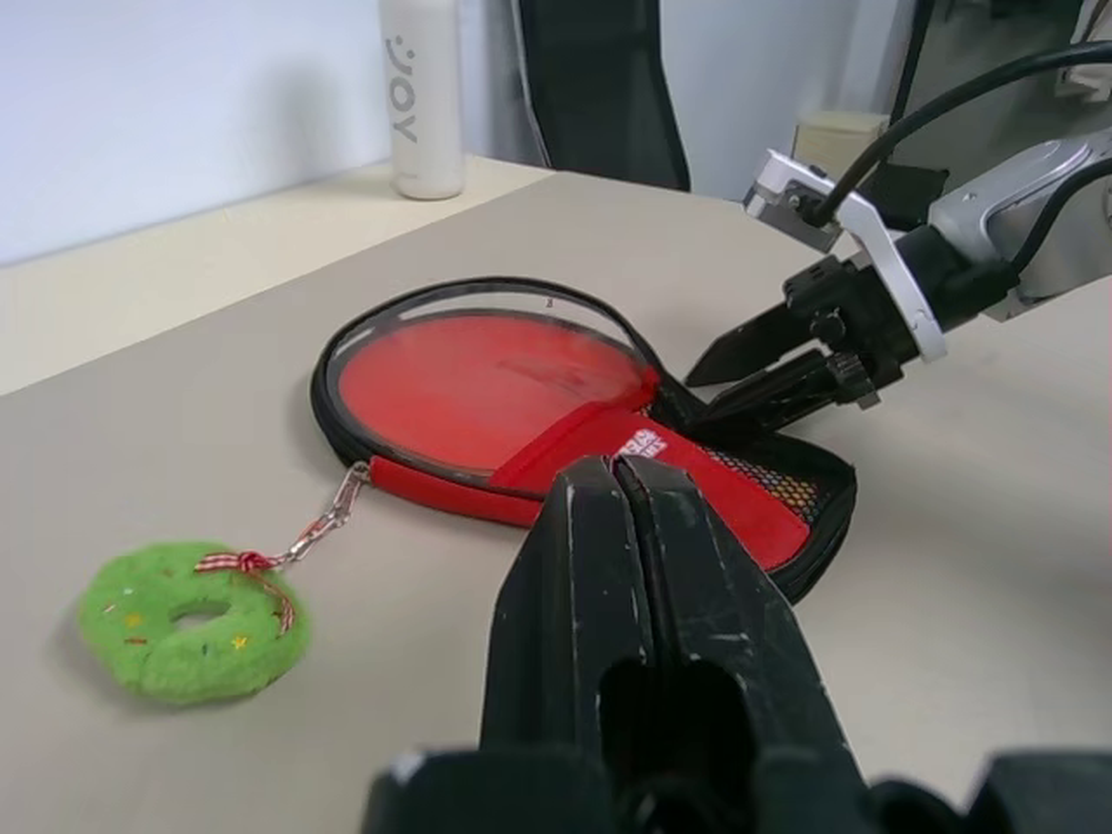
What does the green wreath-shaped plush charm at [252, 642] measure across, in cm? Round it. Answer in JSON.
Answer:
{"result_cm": 7}
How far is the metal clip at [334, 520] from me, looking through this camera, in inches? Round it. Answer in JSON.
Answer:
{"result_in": 11}
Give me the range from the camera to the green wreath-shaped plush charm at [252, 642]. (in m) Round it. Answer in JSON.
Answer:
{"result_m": 0.23}
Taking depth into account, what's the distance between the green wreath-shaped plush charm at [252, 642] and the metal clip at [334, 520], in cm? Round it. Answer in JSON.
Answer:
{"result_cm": 7}
